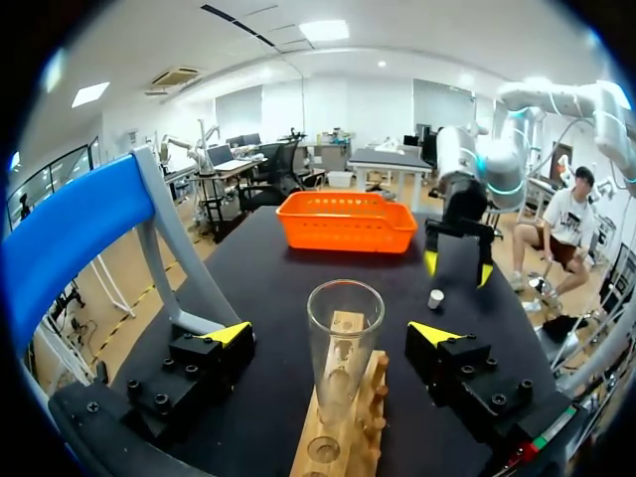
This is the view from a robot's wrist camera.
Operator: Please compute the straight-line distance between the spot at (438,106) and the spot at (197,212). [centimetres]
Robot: I'd say 548.9 centimetres.
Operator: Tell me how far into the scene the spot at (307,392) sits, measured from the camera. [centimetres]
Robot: It's roughly 20.4 centimetres from the lens.
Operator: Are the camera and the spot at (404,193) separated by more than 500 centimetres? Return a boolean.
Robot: false
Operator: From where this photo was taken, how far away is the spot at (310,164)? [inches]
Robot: About 148.5 inches.
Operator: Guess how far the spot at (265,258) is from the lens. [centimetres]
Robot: Around 43.7 centimetres.
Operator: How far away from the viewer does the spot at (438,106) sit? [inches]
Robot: Its depth is about 145.8 inches.
